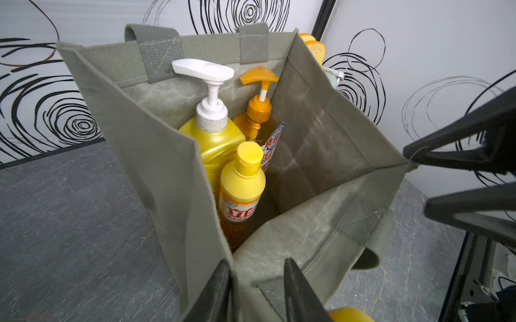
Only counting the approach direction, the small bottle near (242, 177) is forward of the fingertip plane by 10.4 centimetres.
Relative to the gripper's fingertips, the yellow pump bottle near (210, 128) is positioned 5.1 centimetres to the left, 2.9 centimetres up and 13.5 centimetres forward.
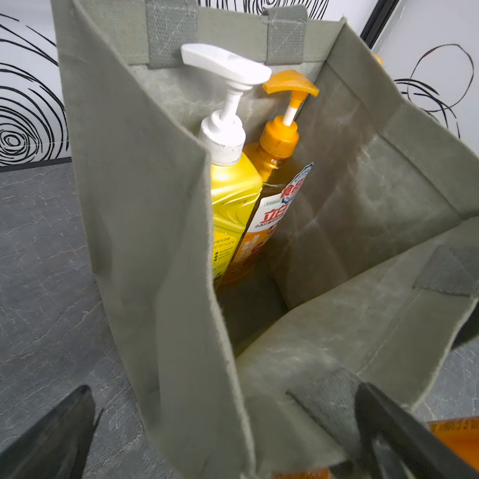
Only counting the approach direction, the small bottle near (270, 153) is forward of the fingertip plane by 21.0 centimetres.
